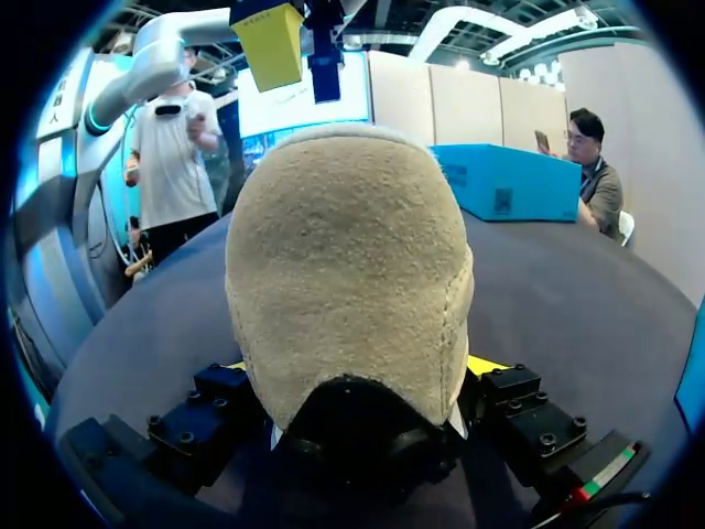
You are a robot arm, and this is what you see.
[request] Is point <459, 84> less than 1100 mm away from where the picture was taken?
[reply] nope
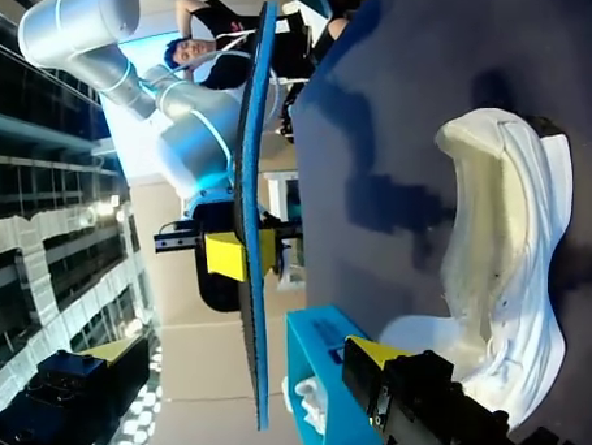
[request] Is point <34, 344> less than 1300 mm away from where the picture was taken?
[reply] nope
